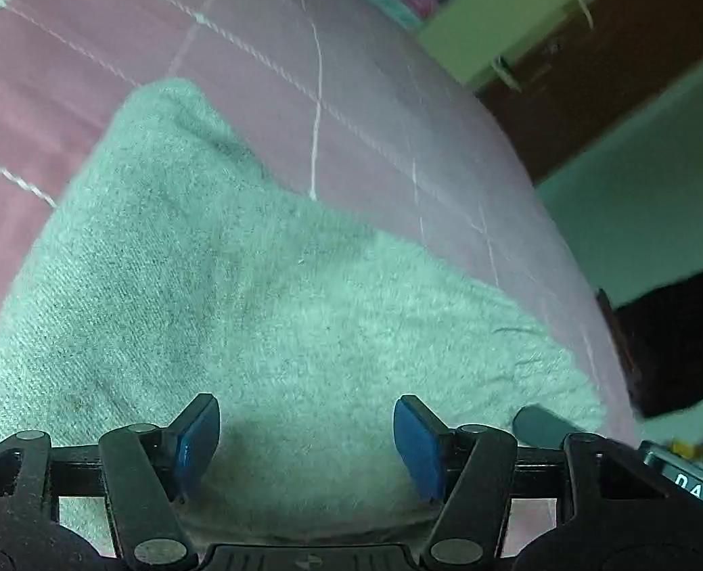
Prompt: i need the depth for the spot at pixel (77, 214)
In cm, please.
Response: 20.2

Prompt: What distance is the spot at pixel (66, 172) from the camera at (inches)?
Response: 9.7

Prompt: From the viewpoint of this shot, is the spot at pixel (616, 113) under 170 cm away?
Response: nope

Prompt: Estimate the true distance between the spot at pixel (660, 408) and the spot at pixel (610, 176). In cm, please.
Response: 151.6

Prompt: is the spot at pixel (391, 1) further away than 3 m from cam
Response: nope

